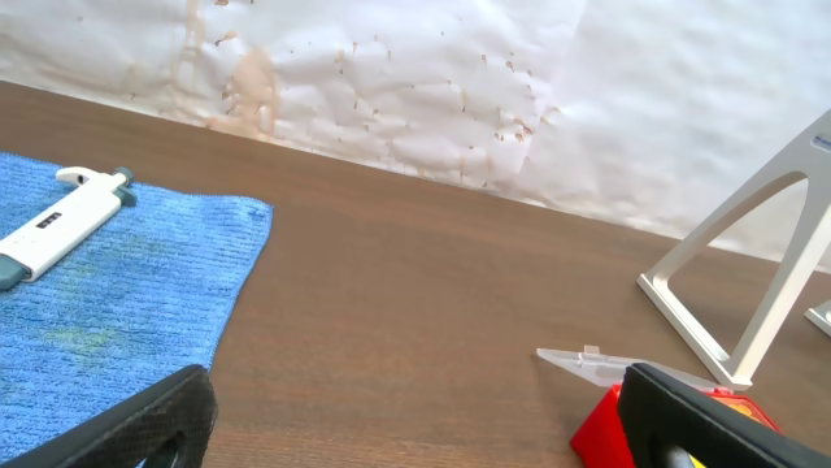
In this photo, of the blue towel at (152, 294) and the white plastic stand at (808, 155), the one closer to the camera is the blue towel.
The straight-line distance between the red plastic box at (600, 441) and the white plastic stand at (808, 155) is 32.2 cm.
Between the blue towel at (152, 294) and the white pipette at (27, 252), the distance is 8.3 cm.
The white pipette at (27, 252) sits 28.5 cm from the camera.
